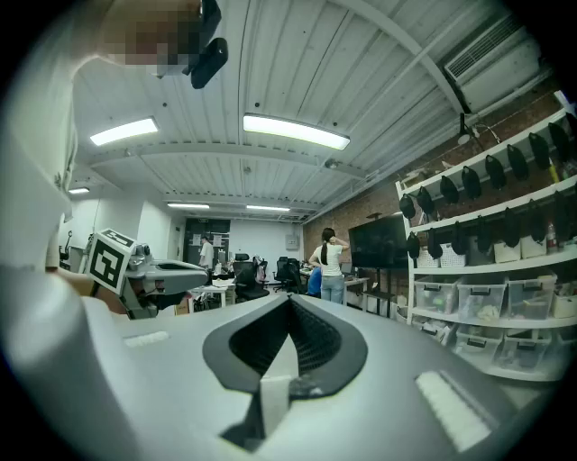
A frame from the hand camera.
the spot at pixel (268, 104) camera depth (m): 1.19
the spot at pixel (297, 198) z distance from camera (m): 3.83
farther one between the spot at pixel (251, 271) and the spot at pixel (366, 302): spot at pixel (251, 271)
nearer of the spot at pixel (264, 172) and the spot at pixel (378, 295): spot at pixel (378, 295)
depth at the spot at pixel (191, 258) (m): 4.42
